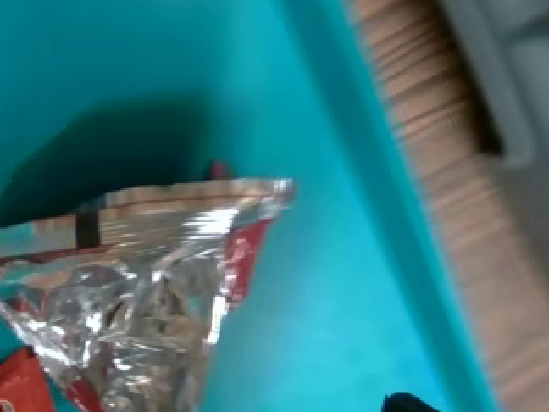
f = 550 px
Query: Tell me how far it is between the surface at x=49, y=411 and the surface at x=380, y=363. (in millimetres) Tell me briefly.
Result: It comes to 144 mm.
Query: How far from the camera would you say the surface at x=107, y=16 is? (in millimetres) Tell me briefly.
Result: Roughly 183 mm.
Query: How far away does the surface at x=49, y=411 sit from the point where this was shot? (in millimetres) Tell me briefly.
Result: 213 mm, roughly.
Query: Could you check if the surface at x=165, y=333 is closer to the camera than 100 mm? Yes or no?
Result: No
Query: Is the surface at x=380, y=363 or the surface at x=90, y=19 the nearer one? Tell me briefly.
Result: The surface at x=90, y=19 is nearer.
